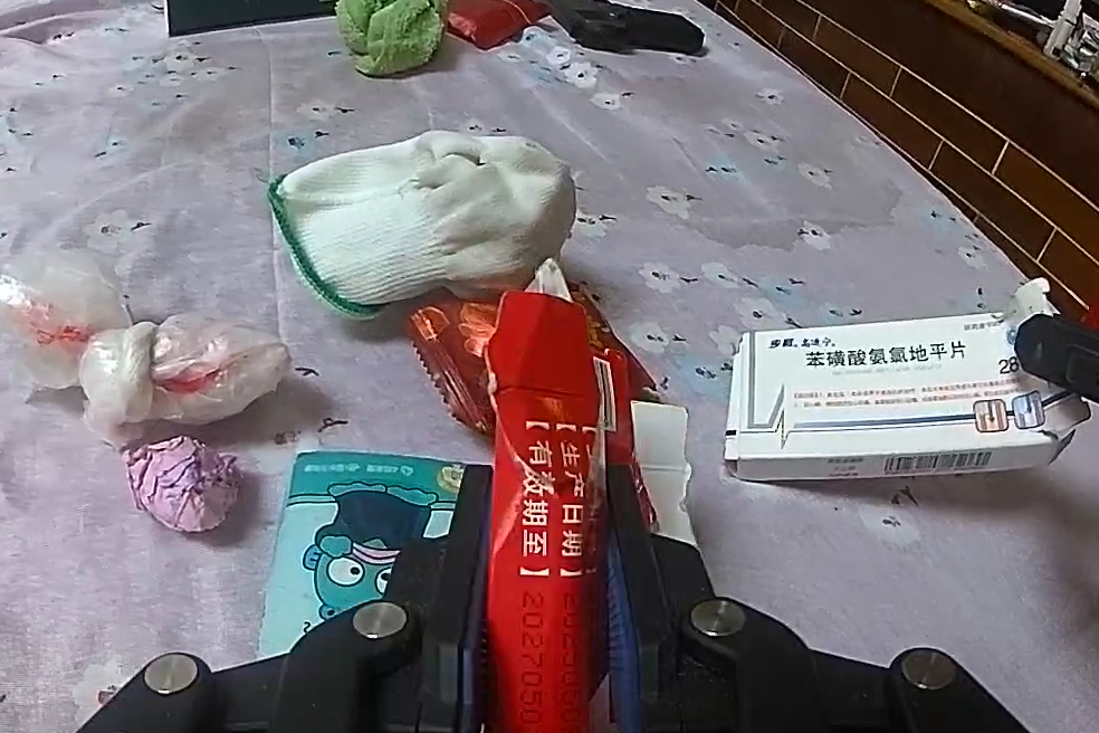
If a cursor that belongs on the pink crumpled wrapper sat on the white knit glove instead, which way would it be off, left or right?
right
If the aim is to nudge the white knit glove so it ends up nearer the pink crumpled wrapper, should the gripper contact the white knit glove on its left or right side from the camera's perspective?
right
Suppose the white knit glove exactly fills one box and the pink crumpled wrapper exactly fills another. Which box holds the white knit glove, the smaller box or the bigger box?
the bigger box
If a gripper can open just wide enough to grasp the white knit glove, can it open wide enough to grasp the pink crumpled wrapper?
yes
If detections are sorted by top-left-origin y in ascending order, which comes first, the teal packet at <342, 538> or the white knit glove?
the white knit glove
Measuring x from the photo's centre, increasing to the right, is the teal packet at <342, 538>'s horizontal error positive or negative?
negative
